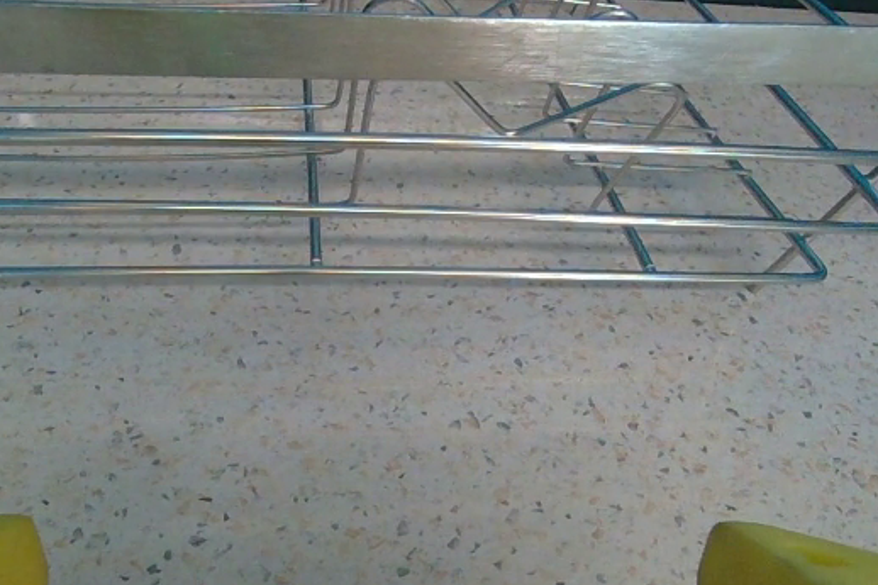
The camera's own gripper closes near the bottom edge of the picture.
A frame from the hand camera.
Up or down, and how much, to bring the fingers in line with the rack at (360, 56) in the wrist camera picture in cm?
5.9 cm up
Report the distance the rack at (360, 56) lies ahead of the fingertips along the gripper's heading. Measure in cm.
~7.7 cm
